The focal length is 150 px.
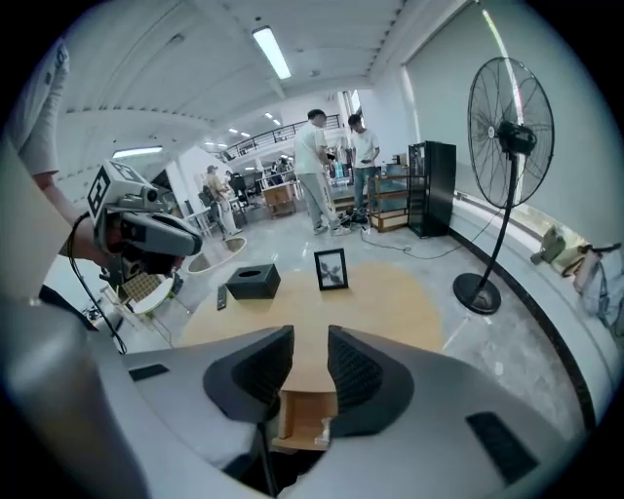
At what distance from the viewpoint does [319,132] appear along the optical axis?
62.02 inches

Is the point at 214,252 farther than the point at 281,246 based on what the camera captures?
No

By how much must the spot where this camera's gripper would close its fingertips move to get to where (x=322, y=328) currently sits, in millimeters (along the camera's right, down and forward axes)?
(36, 188, 332)

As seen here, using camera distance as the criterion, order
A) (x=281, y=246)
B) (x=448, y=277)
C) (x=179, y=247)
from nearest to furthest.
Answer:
(x=179, y=247), (x=448, y=277), (x=281, y=246)

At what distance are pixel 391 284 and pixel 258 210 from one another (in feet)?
13.540

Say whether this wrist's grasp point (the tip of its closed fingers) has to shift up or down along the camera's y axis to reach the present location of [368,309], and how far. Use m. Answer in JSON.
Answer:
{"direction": "down", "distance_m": 0.137}

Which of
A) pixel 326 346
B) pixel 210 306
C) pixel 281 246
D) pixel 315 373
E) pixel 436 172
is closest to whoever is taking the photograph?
pixel 315 373

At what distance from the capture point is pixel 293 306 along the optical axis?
542 mm

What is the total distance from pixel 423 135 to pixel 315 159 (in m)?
1.854

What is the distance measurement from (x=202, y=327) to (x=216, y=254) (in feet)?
3.773

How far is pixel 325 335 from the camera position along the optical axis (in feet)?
1.366

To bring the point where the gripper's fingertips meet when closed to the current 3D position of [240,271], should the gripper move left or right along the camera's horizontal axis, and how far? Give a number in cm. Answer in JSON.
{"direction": "left", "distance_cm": 33.2}

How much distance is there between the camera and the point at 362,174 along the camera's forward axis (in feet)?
7.951

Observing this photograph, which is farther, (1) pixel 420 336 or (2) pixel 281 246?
(2) pixel 281 246

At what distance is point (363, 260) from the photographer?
4.803 ft

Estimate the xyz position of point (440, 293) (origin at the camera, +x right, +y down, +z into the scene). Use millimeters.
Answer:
(958, 310, 896)

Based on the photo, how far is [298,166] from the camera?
1.771 meters

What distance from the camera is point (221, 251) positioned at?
1484 mm

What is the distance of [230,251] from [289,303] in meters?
1.248

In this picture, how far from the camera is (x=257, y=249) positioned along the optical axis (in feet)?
7.431

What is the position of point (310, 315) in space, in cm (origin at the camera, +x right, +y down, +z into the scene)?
(-0.9, 21.8, 49.5)

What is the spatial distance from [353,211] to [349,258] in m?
1.114

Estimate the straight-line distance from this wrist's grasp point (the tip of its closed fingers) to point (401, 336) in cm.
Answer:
40.3

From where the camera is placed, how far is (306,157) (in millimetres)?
1696

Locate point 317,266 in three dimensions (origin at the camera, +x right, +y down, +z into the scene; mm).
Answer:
(16, 53, 569)

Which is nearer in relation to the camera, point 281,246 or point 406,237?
point 406,237

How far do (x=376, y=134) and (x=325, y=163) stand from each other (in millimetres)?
2435
